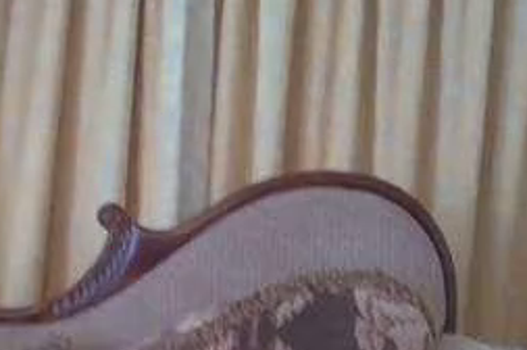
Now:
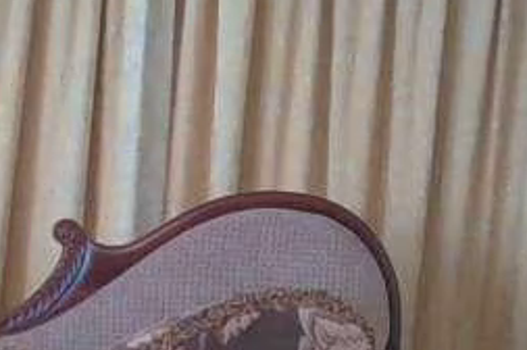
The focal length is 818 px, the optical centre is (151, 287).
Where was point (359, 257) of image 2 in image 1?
[413, 237]
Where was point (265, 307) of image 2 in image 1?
[320, 289]
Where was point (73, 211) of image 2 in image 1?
[116, 196]
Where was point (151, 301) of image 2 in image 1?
[199, 284]
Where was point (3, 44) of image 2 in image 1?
[41, 28]
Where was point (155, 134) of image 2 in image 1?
[196, 116]
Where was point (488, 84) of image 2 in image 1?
out of view
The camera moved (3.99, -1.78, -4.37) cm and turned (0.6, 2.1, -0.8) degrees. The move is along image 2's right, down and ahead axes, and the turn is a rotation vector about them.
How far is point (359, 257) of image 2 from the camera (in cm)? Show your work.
In image 1: (413, 237)
Lens distortion: small
With the camera's turn undone = (413, 237) rotated by (-0.6, -2.1, 0.8) degrees = (381, 250)
Disparity in x = 381 − 359 = 22 px
Pixels from centre = 381 − 151 = 230 px
Depth = (focal length × move right − pixels from centre × move ahead) ÷ disparity = (818 × 3.99 − 230 × (-4.37)) ÷ 22 = (3263.82 − (-1005.1)) ÷ 22 = 4268.92 ÷ 22 = 194.0 cm
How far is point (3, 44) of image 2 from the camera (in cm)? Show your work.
In image 1: (41, 28)
Lens distortion: small
With the camera's turn undone = (41, 28) rotated by (-0.6, -2.1, 0.8) degrees = (14, 34)
Disparity in x = 14 − 3 = 11 px
Pixels from centre = 14 − 151 = -137 px
Depth = (focal length × move right − pixels from centre × move ahead) ÷ disparity = (818 × 3.99 − (-137) × (-4.37)) ÷ 11 = (3263.82 − 598.69) ÷ 11 = 2665.13 ÷ 11 = 242.3 cm
